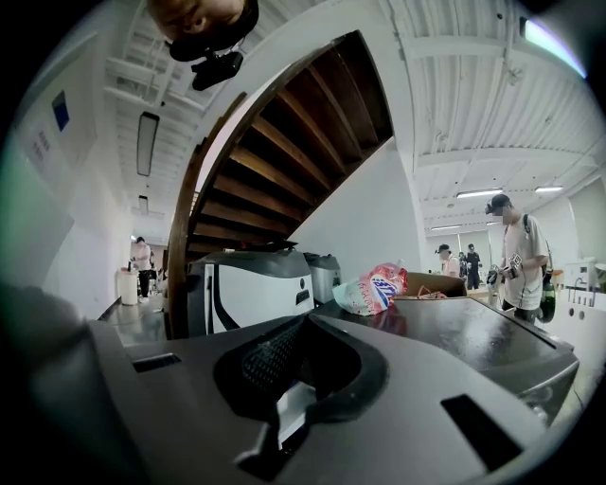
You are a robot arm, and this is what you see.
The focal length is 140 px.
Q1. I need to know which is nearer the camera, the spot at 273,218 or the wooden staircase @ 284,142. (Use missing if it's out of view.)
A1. The wooden staircase @ 284,142.

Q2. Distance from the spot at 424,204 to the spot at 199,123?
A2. Roughly 203.7 inches.

